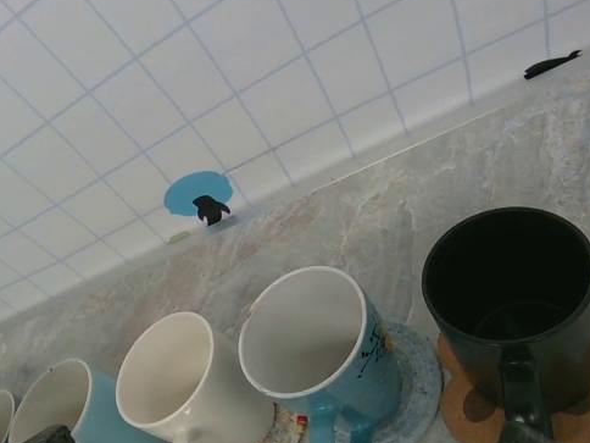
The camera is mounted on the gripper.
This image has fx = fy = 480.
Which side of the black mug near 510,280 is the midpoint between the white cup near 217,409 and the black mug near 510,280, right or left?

left

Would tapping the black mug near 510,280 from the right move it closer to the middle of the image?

yes

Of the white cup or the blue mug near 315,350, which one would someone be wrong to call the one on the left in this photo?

the blue mug

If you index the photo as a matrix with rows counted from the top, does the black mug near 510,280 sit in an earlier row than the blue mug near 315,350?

yes

